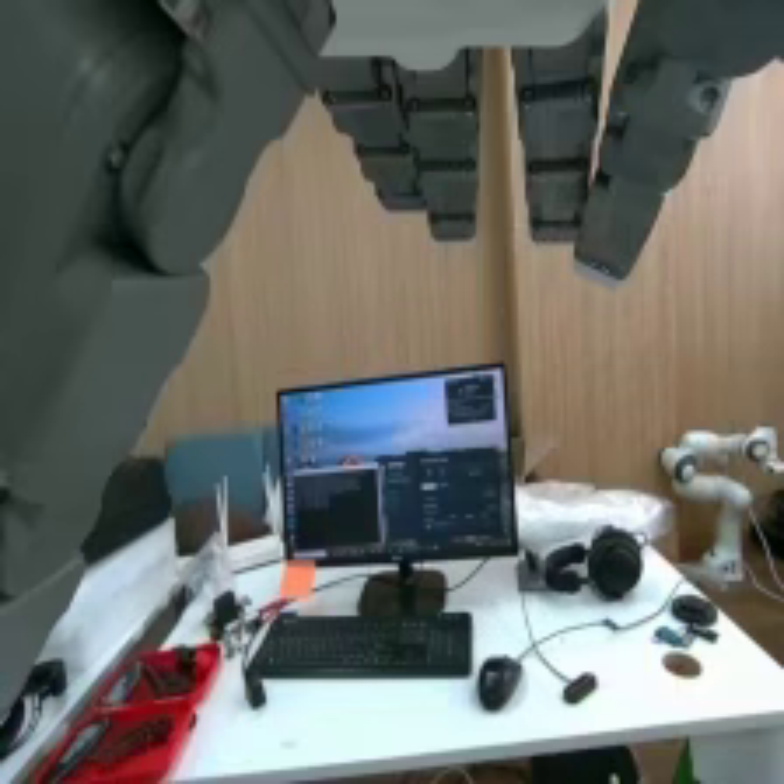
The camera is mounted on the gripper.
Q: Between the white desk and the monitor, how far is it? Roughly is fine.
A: about 406 millimetres
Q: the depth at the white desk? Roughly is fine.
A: about 800 millimetres
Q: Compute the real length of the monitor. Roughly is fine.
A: about 528 millimetres
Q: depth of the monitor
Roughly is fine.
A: about 1100 millimetres
